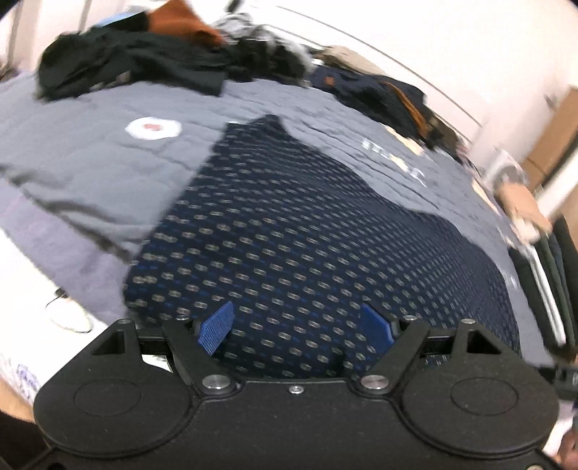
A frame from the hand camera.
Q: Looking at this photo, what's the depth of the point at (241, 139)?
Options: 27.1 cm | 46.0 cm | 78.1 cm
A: 27.1 cm
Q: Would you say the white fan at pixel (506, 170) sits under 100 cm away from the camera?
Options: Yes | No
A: No
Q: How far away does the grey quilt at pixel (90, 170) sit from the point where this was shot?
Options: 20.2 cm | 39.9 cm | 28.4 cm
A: 20.2 cm
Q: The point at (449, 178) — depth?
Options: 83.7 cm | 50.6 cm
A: 83.7 cm
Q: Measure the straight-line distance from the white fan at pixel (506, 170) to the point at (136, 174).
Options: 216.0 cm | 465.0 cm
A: 216.0 cm
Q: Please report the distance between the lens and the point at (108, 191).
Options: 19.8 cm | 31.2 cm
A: 19.8 cm
